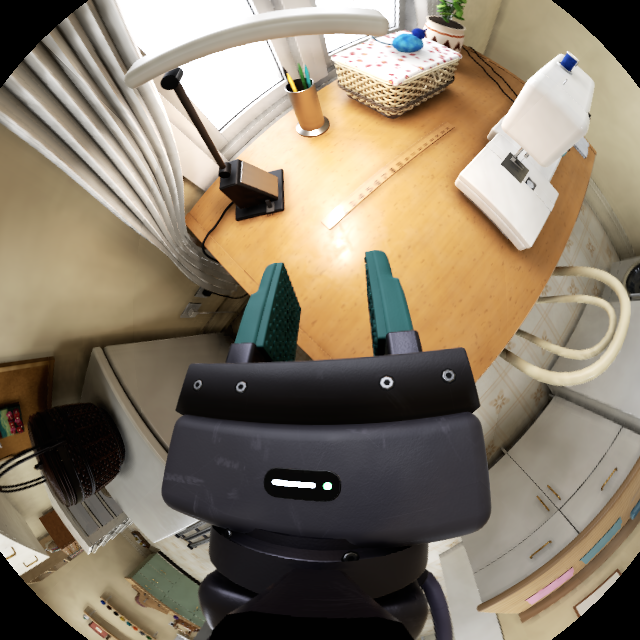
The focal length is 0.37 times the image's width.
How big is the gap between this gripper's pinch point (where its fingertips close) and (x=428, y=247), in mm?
385

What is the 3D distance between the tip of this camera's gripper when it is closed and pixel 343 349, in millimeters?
343

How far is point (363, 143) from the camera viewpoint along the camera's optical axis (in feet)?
1.45

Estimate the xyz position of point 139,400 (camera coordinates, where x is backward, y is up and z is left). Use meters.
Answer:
(-0.527, -0.235, 0.527)

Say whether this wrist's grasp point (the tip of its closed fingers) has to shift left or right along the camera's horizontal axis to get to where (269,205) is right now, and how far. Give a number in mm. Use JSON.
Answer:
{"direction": "left", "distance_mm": 113}

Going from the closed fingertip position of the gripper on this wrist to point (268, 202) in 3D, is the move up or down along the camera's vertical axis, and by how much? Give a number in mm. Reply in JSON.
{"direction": "up", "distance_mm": 228}

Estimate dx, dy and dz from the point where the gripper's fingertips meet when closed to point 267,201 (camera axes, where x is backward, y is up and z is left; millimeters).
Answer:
(-321, 229, 116)

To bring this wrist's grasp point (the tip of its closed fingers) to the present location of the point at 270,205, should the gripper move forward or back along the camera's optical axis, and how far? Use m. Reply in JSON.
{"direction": "forward", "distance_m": 0.332}

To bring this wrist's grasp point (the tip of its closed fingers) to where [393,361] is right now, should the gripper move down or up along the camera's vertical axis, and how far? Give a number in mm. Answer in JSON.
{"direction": "down", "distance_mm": 32}

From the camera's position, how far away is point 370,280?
98 millimetres

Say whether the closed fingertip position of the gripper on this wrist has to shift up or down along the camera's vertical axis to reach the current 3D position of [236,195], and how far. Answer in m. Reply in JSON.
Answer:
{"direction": "up", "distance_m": 0.232}

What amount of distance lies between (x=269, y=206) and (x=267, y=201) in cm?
1.4

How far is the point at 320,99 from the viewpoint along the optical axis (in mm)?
455

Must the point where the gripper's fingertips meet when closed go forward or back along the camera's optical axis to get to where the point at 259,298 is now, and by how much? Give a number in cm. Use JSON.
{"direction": "back", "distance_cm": 2.7}

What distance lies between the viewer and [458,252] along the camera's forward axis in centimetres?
41.5

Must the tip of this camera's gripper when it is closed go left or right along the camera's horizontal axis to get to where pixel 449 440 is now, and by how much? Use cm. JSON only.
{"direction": "right", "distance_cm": 2.6}

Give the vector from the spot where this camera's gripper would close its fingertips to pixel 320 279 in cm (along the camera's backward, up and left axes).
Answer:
(-33.7, 6.0, 0.4)

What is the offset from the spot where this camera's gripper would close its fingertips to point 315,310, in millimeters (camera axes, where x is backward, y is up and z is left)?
(-340, -2, 14)
